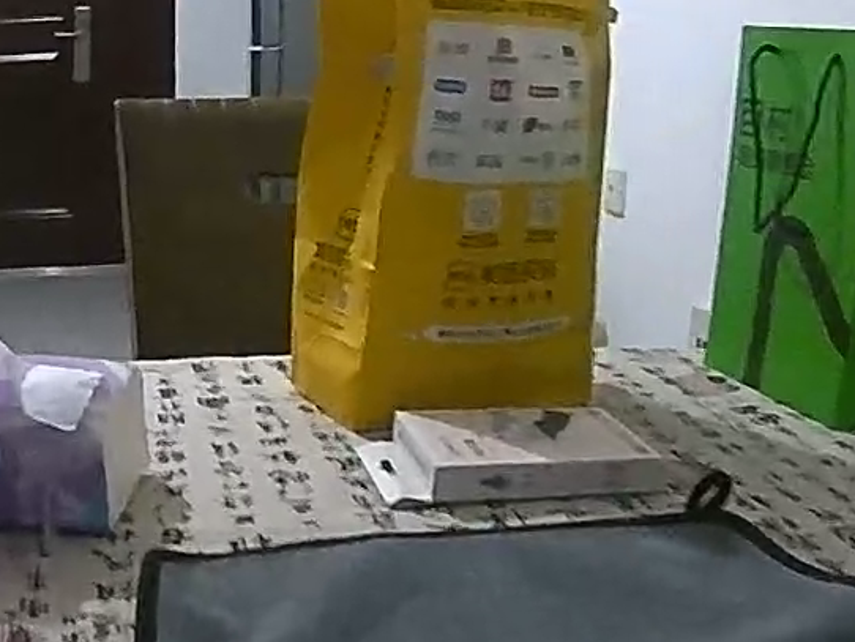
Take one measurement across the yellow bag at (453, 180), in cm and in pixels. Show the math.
Actual size ≈ 19.0 cm
Edge pixels: (301, 172), (595, 189)
Size in the image = sqrt((595 - 301)^2 + (189 - 172)^2) = 294 px
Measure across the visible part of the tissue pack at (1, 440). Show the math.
Actual size ≈ 9.1 cm
Edge pixels: (0, 529), (3, 346)
Size in the image = sqrt((3 - 0)^2 + (529 - 346)^2) = 183 px
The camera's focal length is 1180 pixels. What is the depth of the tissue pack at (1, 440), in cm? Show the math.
Distance = focal length * actual size / size in the image = 1180 * 9.1 / 183 = 58.7 cm
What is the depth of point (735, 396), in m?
0.824
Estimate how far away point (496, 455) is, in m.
0.631
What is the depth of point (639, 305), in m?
2.098
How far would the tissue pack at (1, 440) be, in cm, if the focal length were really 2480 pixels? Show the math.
Distance = focal length * actual size / size in the image = 2480 * 9.1 / 183 = 123.3 cm
